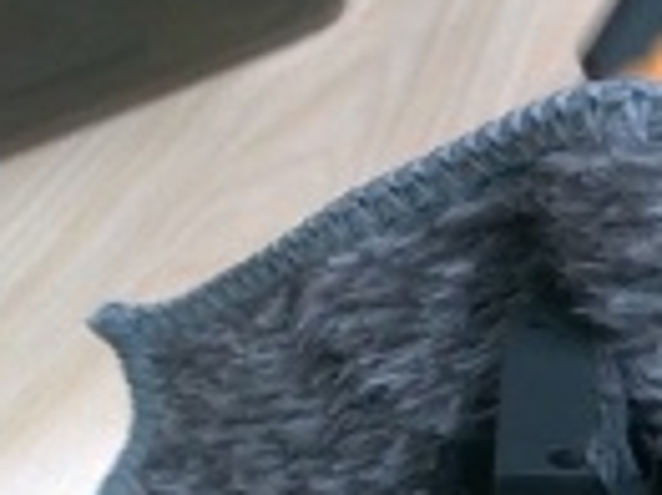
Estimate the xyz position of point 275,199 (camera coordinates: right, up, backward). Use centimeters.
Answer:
(-1.4, 1.4, -33.4)

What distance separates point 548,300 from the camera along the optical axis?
0.102 metres

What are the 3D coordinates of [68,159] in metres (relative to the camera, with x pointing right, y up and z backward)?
(-0.076, 0.026, -0.354)

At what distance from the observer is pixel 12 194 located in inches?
13.52

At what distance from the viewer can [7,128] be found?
13.84 inches

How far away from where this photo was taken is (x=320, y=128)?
357mm

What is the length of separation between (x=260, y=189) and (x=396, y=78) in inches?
2.74

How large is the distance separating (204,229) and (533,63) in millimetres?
131

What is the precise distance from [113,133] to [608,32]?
213 mm

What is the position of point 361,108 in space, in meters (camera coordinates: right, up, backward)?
(0.011, 0.045, -0.365)

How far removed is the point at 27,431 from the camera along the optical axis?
27.9cm

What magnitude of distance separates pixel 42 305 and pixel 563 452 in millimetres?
249

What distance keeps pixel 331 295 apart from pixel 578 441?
0.042 m

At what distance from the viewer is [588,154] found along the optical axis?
0.094 meters

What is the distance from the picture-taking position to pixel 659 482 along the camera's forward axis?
0.091m

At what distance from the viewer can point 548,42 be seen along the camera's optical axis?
0.387 meters

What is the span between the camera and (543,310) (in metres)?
0.101
